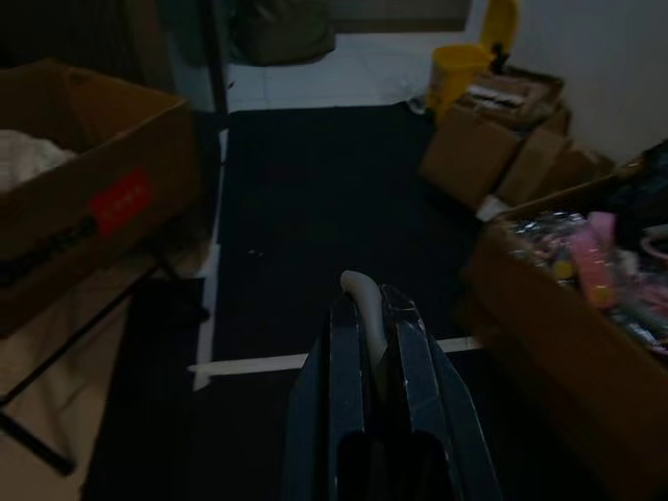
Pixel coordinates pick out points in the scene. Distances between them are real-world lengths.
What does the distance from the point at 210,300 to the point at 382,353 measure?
43.24 inches

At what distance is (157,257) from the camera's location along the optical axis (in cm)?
98.4

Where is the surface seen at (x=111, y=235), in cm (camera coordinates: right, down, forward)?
(-34.8, -2.0, 65.5)

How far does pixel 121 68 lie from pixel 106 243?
0.463 meters

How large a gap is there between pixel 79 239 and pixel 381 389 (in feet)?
2.123

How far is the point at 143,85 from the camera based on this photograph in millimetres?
928

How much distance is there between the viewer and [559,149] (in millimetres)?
1086

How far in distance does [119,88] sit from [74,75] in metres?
0.106

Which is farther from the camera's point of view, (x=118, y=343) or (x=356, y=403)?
(x=118, y=343)

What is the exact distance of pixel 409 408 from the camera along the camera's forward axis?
0.067 m

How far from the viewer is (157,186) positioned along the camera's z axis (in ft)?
2.314

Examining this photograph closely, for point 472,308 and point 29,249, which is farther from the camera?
point 472,308

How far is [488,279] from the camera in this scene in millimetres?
894

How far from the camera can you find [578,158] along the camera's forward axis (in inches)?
43.33

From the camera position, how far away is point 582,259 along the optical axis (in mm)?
720

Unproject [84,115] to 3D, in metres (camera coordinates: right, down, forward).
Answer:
(-0.505, -0.264, 0.849)

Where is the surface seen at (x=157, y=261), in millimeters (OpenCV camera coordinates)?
(-417, 30, 987)

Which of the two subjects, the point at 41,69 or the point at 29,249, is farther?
the point at 41,69

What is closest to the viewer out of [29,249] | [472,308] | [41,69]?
[29,249]

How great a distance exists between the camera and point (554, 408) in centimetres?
86.1

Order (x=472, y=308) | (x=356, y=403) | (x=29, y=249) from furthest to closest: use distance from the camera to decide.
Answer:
(x=472, y=308) > (x=29, y=249) > (x=356, y=403)

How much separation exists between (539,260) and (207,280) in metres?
0.823

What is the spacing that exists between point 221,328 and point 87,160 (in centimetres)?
58.3
